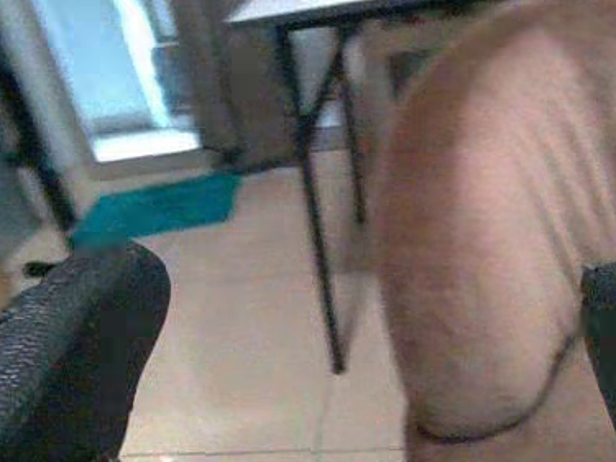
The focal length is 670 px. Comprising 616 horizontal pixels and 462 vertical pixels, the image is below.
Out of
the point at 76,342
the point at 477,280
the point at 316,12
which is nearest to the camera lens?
the point at 76,342

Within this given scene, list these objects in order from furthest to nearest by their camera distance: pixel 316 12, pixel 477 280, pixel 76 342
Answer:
1. pixel 316 12
2. pixel 477 280
3. pixel 76 342

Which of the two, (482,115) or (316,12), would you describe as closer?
(482,115)

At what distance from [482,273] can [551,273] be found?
12.0cm

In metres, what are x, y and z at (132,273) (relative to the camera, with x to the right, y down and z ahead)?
(-0.023, 0.006, 0.088)

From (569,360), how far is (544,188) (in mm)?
193

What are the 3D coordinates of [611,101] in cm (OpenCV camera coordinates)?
(32.3, -13.8, 71.0)

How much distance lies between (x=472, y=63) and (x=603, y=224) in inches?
8.77

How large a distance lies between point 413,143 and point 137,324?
1.927ft

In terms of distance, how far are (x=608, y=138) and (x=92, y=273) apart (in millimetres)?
722

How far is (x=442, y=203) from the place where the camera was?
60.9 cm

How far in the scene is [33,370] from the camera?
0.067 metres

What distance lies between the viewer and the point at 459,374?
1.992ft

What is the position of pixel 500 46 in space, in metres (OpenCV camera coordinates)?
(0.207, -0.197, 0.718)

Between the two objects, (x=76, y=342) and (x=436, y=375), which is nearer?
(x=76, y=342)

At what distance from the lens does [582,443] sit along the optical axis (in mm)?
618

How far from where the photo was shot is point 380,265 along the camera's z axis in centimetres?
61.8

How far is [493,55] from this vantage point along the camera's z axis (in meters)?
0.708

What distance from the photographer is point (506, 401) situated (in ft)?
2.089

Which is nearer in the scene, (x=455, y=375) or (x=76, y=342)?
(x=76, y=342)

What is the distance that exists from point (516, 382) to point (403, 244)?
6.89 inches

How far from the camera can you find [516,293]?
0.631 meters

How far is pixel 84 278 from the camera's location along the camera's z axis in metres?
0.081
